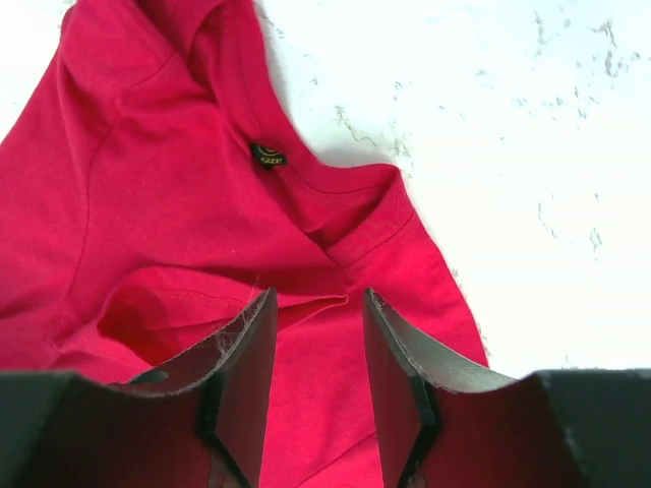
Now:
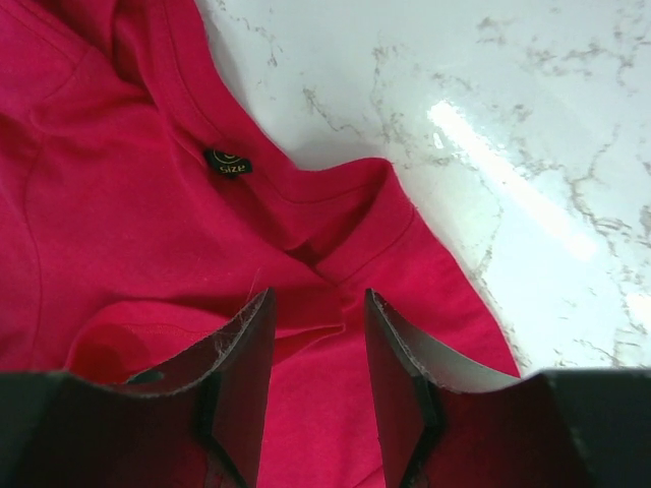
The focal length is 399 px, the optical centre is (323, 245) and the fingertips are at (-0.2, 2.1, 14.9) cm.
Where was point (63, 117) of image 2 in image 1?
[140, 103]
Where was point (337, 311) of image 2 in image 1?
[342, 288]
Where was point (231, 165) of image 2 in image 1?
[271, 157]
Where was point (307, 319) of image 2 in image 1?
[316, 291]
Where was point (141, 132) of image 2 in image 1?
[201, 124]
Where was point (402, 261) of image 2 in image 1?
[398, 253]
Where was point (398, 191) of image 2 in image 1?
[401, 194]
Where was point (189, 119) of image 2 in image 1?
[244, 118]
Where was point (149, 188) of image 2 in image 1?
[197, 170]
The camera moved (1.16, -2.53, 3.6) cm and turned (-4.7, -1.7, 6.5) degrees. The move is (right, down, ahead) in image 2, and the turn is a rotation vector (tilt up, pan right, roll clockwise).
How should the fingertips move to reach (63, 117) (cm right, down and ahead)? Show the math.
Match in image 1: (140, 103)
Lens distortion: small
With the camera's turn undone = (140, 103) rotated by (4.7, 1.7, -6.5) degrees = (132, 89)
Disparity in x = 132 - 63 = 69 px
Pixels from centre = 132 - 323 = -191 px
Depth = (focal length * move right - pixels from centre * move ahead) / disparity = (399 * 1.16 - (-191) * 3.6) / 69 = (462.84 - (-687.6)) / 69 = 1150.44 / 69 = 16.7 cm
Right of the camera = (x - centre x) * depth / focal length = (63 - 323) * 16.7 / 399 = -10.9 cm
Down from the camera = (y - centre y) * depth / focal length = (117 - 245) * 16.7 / 399 = -5.4 cm
Offset = (right, down, depth) - fingertips = (-10.9, -5.4, 16.7) - (-0.2, 2.1, 14.9) = (-10.7, -7.5, 1.8) cm
Between the fingers? no
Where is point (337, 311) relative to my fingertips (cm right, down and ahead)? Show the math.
Match in image 1: (342, 288)
Lens distortion: small
With the camera's turn undone = (342, 288) rotated by (4.7, 1.7, -6.5) degrees = (357, 252)
Disparity in y = 252 - 311 = -59 px
Pixels from centre = 252 - 245 = 7 px
Depth = (focal length * move down - pixels from centre * move ahead) / disparity = (399 * (-2.53) - 7 * 3.6) / (-59) = (-1009.47 - 25.2) / (-59) = -1034.67 / (-59) = 17.5 cm
Right of the camera = (x - centre x) * depth / focal length = (337 - 323) * 17.5 / 399 = 0.6 cm
Down from the camera = (y - centre y) * depth / focal length = (311 - 245) * 17.5 / 399 = 2.9 cm
Offset = (right, down, depth) - fingertips = (0.6, 2.9, 17.5) - (-0.2, 2.1, 14.9) = (0.8, 0.8, 2.6) cm
Between the fingers? no
